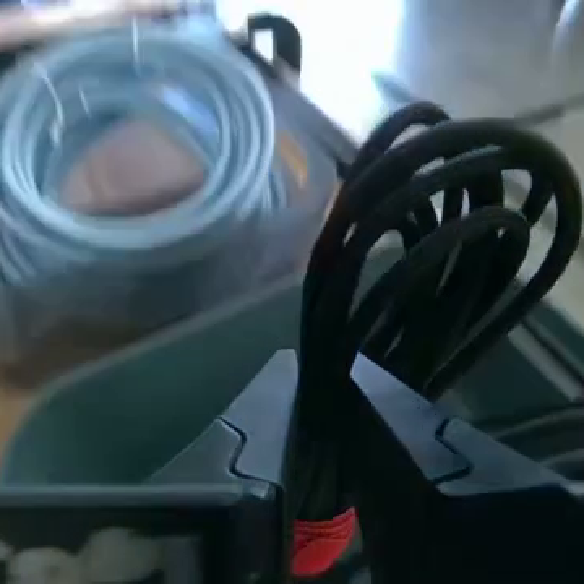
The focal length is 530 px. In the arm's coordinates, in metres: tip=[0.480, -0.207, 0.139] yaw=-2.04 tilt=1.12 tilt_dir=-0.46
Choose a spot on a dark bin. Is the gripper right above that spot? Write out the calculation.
Dark bin: at (120, 430)
Where the gripper would land: (330, 378)
Error right in the image ~ -0.076 m
Error up in the image ~ 0.044 m, after correcting for the viewing angle (in raw pixels, the point is below the landing spot)
Image right, in the arm's axes = (cos(yaw), sin(yaw)) = (cos(-2.04), sin(-2.04)) = (-0.452, -0.892)
Image up, in the arm's axes = (-sin(yaw), cos(yaw)) = (0.892, -0.452)
Move = error right * image right + error up * image up = -0.076 * (-0.452, -0.892) + 0.044 * (0.892, -0.452) = (0.074, 0.048) m
Target = tip + move = (0.480, -0.207) + (0.074, 0.048) = (0.554, -0.159) m
Length of the move = sqrt(0.074**2 + 0.048**2) = 0.088 m
Lined up (within 0.02 m)? 0.088 >= 0.02, so no
